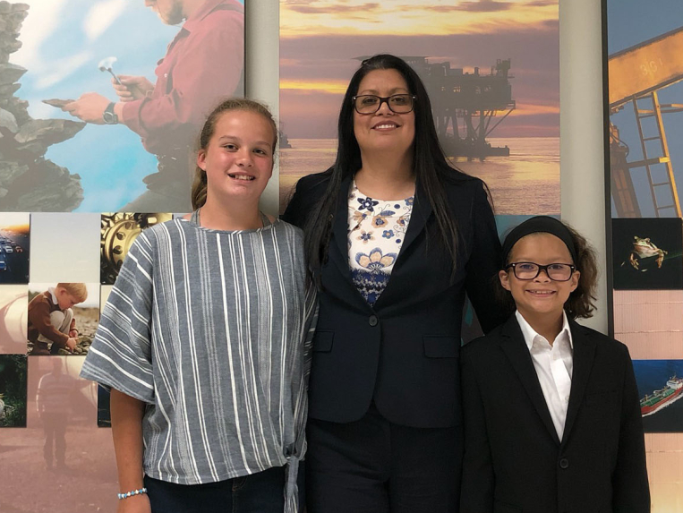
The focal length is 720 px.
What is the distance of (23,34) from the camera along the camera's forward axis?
2.21 m

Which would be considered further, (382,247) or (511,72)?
(511,72)

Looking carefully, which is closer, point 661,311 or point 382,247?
point 382,247

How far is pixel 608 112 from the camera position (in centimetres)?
223

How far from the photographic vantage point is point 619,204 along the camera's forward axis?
2.21m

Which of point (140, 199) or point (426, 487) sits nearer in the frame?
point (426, 487)

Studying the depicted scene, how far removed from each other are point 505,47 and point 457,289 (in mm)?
835

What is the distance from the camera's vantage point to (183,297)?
172 cm

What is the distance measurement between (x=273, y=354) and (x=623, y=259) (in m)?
1.14

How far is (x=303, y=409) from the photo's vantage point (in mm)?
1795

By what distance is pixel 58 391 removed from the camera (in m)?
2.17

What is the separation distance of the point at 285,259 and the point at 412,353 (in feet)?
1.29

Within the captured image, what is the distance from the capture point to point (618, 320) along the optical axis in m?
2.20

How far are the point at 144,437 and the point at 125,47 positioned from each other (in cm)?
119

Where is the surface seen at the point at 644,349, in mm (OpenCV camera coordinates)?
(921, 282, 2201)

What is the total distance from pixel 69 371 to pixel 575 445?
1.46 metres

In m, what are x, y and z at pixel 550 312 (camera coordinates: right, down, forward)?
(0.52, 0.14, 1.80)

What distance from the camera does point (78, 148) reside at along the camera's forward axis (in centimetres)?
221

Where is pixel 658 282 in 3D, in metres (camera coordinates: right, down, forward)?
(0.96, 0.08, 2.21)

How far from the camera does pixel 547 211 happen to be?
2.20m

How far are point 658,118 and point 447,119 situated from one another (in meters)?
0.65
